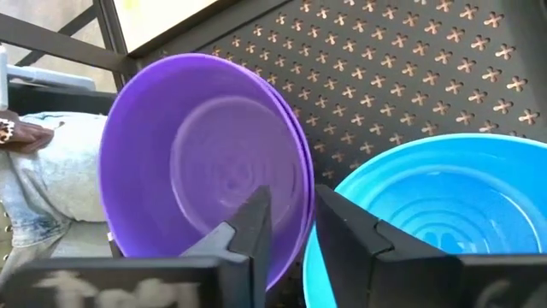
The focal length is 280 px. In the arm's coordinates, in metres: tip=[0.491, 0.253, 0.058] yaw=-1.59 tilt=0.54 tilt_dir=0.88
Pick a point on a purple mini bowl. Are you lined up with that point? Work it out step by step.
Purple mini bowl: pixel (197, 162)
Spot straight below the gripper: (332, 182)
Error right in the image ≈ -0.084 m
Error up in the image ≈ 0.010 m
Image right, in the arm's axes = (cos(yaw), sin(yaw)) = (cos(-1.59), sin(-1.59)) = (-0.019, -1.000)
Image up, in the arm's axes = (-sin(yaw), cos(yaw)) = (1.000, -0.019)
Move = error right × image right + error up × image up = -0.084 × (-0.019, -1.000) + 0.010 × (1.000, -0.019) = (0.012, 0.084) m
Goal = tip + move = (0.491, 0.253) + (0.012, 0.084) = (0.503, 0.337) m
Distance to move = √(0.012² + 0.084²) = 0.085 m
Lined up (within 0.02 m)? 0.085 ≥ 0.02, so no
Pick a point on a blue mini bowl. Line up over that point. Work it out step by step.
Blue mini bowl: pixel (454, 213)
Spot straight below the gripper: (332, 182)
Error right in the image ≈ 0.060 m
Error up in the image ≈ -0.012 m
Image right, in the arm's axes = (cos(yaw), sin(yaw)) = (cos(-1.59), sin(-1.59)) = (-0.019, -1.000)
Image up, in the arm's axes = (-sin(yaw), cos(yaw)) = (1.000, -0.019)
Move = error right × image right + error up × image up = 0.060 × (-0.019, -1.000) + (-0.012) × (1.000, -0.019) = (-0.013, -0.060) m
Goal = tip + move = (0.491, 0.253) + (-0.013, -0.060) = (0.478, 0.193) m
Distance to move = √((-0.013)² + (-0.060)²) = 0.061 m
Already lined up (within 0.02 m)? 0.061 ≥ 0.02, so no
